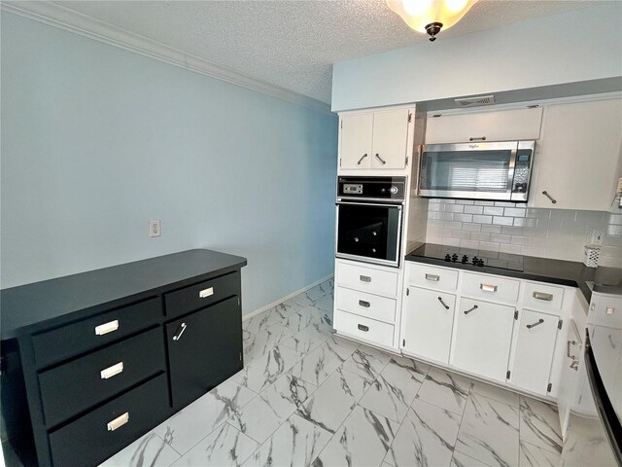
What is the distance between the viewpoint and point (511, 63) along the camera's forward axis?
1882 mm

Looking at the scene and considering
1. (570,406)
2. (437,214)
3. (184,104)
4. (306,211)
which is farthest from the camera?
(306,211)

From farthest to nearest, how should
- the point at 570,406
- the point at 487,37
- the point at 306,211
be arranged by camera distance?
the point at 306,211 → the point at 487,37 → the point at 570,406

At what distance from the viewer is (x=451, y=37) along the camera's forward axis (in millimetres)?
2023

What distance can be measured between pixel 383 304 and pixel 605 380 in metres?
1.62

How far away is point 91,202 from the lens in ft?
6.30

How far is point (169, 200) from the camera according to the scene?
2.36 meters

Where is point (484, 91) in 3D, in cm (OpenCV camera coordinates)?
(113, -92, 197)

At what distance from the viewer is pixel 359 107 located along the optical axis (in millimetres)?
2436

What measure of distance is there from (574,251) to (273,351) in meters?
2.52

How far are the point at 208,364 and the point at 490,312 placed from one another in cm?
200

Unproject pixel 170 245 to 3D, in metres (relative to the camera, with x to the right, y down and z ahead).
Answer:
(-1.12, 0.10, 2.40)

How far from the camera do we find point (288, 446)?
1702mm

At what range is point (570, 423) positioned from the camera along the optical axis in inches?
57.0

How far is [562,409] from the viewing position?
179 centimetres

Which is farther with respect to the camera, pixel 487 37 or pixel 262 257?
pixel 262 257

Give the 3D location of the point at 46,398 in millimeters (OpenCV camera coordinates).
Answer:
(-1172, 729, 1336)

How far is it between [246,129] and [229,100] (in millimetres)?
293

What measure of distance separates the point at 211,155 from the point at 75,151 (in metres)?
1.00

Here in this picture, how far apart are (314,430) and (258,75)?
9.20 ft

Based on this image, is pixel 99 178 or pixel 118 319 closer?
pixel 118 319

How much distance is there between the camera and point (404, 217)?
2.37 metres

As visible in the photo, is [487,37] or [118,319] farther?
[487,37]
